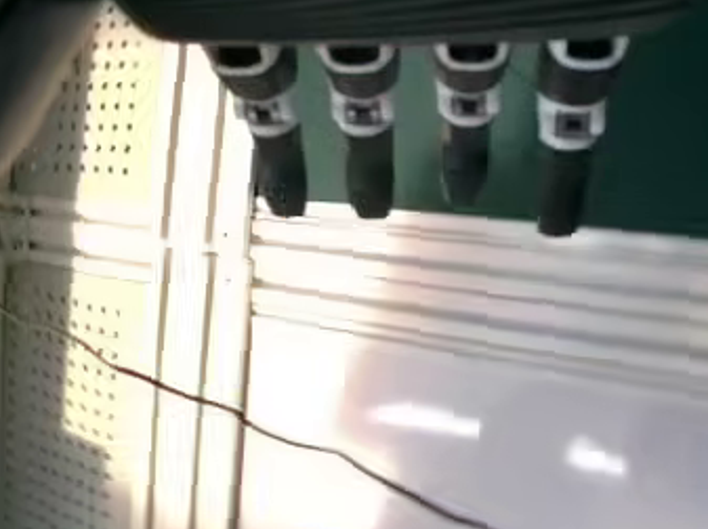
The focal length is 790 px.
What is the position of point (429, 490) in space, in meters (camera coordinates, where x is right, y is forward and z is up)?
(0.064, 0.663, -0.195)

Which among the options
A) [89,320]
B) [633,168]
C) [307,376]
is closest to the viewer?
[633,168]

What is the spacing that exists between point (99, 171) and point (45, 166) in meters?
0.096

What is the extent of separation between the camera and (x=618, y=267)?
57.7 cm

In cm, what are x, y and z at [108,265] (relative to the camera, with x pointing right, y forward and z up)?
(-26.4, 82.9, -0.2)

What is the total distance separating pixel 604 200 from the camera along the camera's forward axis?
580 millimetres

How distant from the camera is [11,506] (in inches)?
36.79

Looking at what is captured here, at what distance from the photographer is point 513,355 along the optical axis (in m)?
0.623

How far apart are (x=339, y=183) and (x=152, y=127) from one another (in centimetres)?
22.9

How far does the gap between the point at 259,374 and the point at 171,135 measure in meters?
0.254

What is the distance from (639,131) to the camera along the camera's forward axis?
56.2 centimetres

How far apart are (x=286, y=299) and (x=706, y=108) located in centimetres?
40.1

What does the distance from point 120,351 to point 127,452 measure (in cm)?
10.9

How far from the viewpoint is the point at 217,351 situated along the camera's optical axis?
0.762m

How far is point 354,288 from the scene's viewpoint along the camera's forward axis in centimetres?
69.5

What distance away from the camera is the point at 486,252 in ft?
2.070

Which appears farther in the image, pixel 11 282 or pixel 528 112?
pixel 11 282

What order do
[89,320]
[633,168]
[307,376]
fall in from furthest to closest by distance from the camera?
1. [89,320]
2. [307,376]
3. [633,168]

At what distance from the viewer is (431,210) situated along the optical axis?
0.653 metres

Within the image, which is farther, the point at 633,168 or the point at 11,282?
the point at 11,282

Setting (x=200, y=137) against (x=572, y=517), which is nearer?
(x=572, y=517)

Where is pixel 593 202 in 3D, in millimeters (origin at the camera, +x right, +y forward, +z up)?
(182, 585, 47)

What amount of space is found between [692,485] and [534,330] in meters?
0.171
